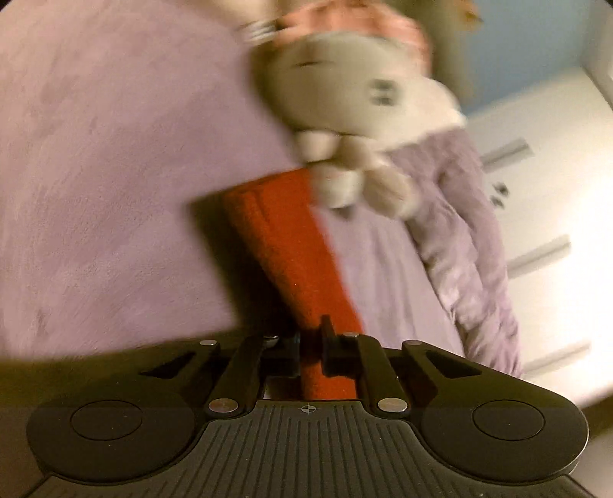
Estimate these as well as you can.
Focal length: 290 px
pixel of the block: Not found.
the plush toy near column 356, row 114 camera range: 25 centimetres.
